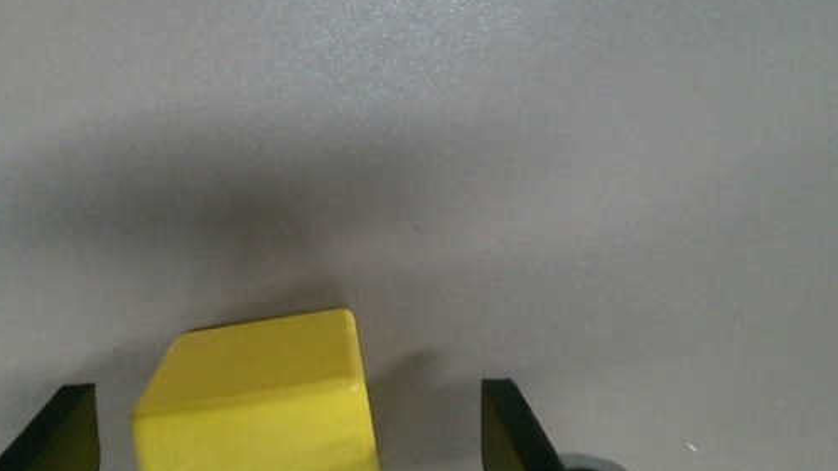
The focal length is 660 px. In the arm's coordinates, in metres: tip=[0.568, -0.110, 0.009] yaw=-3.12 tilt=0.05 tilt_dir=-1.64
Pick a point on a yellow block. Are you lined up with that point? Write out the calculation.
Yellow block: pixel (252, 416)
Spot straight below the gripper: (289, 394)
Offset right in the image ~ -0.007 m
Offset up in the image ~ 0.006 m (measured in the arm's xy plane; from this camera angle, the point appears below the landing spot)
Image right, in the arm's axes = (cos(yaw), sin(yaw)) = (cos(-3.12), sin(-3.12)) = (-1.000, -0.022)
Image up, in the arm's axes = (-sin(yaw), cos(yaw)) = (0.022, -1.000)
Move = offset right * image right + offset up * image up = -0.007 * (-1.000, -0.022) + 0.006 * (0.022, -1.000) = (0.007, -0.006) m
Target = tip + move = (0.568, -0.110) + (0.007, -0.006) = (0.575, -0.116) m
Length of the move = sqrt(0.007**2 + (-0.006)**2) = 0.009 m
Lined up (within 0.02 m)? 0.009 < 0.02, so yes
